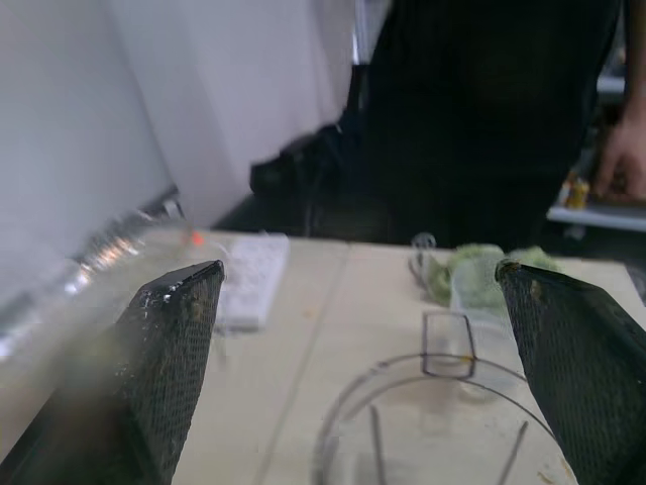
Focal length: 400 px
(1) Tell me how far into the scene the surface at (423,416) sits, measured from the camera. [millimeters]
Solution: 378 mm.
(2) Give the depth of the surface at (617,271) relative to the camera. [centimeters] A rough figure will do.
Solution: 52 cm.
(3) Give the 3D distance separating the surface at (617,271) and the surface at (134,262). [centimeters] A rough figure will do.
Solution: 66 cm.
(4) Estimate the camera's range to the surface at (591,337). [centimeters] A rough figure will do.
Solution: 7 cm.
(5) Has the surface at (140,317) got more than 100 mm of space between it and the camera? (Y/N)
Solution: N.
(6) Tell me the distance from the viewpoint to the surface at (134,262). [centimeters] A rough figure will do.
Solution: 55 cm.
